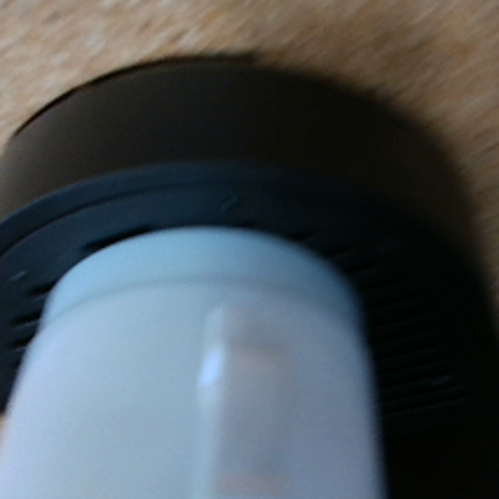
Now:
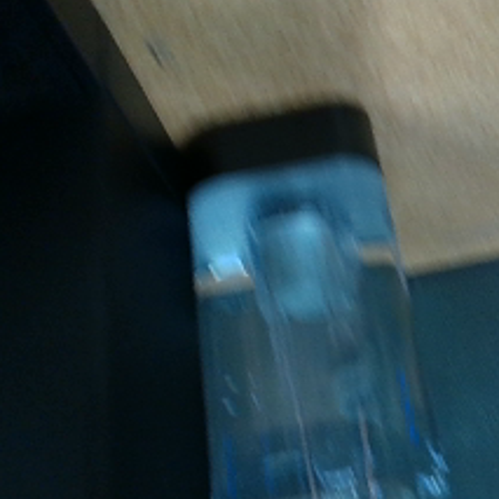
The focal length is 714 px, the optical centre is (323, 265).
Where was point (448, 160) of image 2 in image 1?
out of view
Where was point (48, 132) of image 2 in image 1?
[480, 469]
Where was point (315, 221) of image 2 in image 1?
out of view
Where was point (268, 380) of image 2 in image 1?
out of view
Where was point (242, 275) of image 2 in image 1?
out of view
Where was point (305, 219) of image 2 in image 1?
out of view
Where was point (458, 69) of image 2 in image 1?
out of view
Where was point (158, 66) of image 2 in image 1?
out of view
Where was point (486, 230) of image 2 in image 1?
out of view
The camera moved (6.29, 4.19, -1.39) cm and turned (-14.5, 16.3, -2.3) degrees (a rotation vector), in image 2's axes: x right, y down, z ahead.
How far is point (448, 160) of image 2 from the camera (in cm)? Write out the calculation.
Match in image 1: out of view, so can't triangulate
Depth by eye ≈ 33.9 cm
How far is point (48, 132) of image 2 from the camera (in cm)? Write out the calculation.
Match in image 1: (480, 469)
Lens distortion: small
Corrected for the turn = (480, 469) rotated by (14.5, -16.3, 2.3) degrees = (267, 282)
Disparity in x = 267 - 48 = 219 px
Pixels from centre = 267 - 323 = -56 px
Depth = (focal length · move right - pixels from centre · move ahead) / disparity = (714 · 6.29 - (-56) · (-1.39)) / 219 = (4491.06 - 77.84) / 219 = 4413.22 / 219 = 20.2 cm
